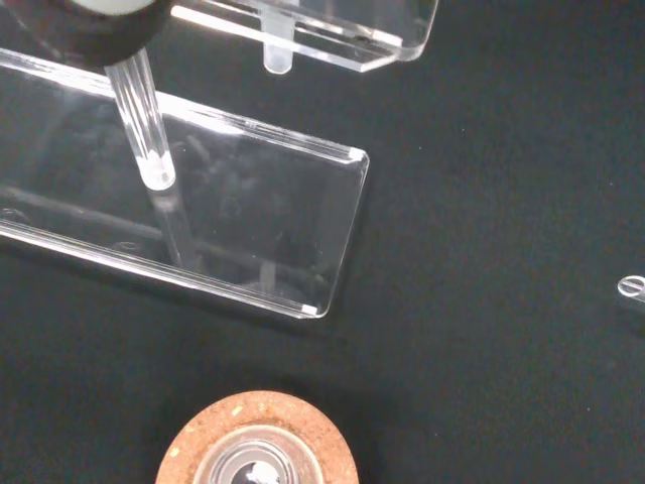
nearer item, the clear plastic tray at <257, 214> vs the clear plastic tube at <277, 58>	The clear plastic tube
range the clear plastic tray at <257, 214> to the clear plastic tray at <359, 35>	178 millimetres
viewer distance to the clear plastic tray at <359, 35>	142 millimetres
